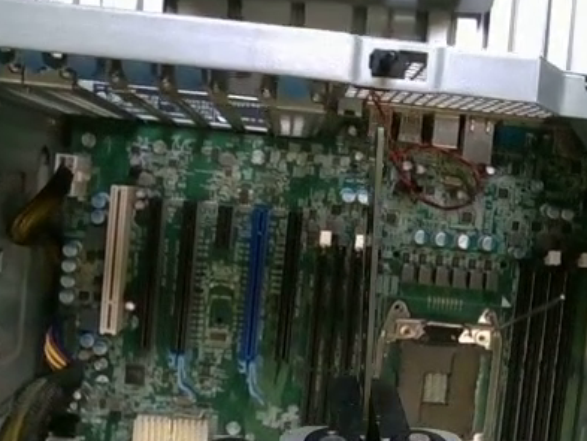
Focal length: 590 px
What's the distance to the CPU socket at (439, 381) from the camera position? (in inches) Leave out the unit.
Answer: 14.1
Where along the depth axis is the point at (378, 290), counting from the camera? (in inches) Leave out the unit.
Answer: 13.9
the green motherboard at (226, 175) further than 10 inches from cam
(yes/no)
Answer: yes
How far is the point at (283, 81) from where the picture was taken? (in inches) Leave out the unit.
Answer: 8.9
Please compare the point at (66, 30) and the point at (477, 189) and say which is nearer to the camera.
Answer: point at (66, 30)
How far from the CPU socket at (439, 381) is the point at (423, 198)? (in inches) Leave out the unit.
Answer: 4.5
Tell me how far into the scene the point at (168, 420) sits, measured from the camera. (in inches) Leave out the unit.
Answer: 13.8
